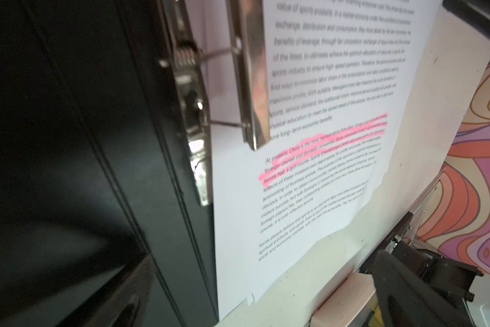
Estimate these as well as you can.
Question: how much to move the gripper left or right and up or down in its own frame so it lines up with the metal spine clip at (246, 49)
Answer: left by 3 millimetres and up by 81 millimetres

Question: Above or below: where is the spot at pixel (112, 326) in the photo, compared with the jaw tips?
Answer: below

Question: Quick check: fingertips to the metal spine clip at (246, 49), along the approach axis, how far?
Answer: 10 millimetres

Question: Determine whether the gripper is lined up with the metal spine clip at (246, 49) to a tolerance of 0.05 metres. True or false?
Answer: false

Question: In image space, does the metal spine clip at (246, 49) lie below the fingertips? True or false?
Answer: false

